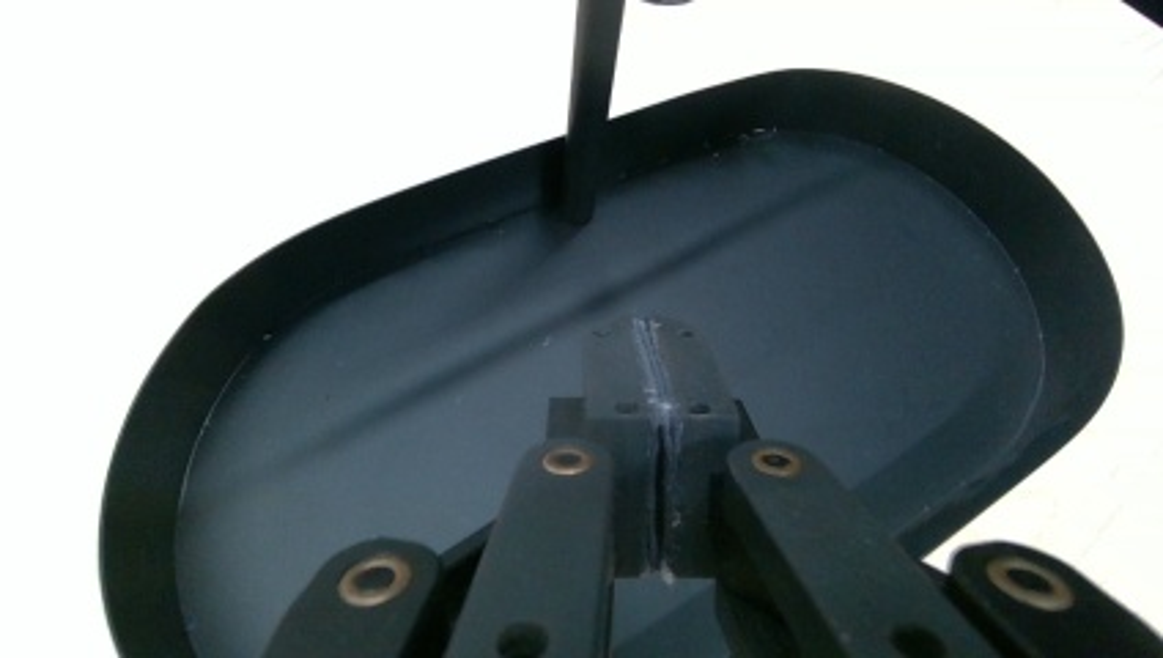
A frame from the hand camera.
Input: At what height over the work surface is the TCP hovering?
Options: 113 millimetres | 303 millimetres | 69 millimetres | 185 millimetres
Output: 69 millimetres
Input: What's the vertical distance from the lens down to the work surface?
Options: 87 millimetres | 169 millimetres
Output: 169 millimetres
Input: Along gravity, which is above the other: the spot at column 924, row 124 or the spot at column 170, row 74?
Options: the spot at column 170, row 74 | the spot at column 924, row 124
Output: the spot at column 924, row 124
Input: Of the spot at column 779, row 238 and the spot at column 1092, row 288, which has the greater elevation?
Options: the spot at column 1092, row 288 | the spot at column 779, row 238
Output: the spot at column 1092, row 288
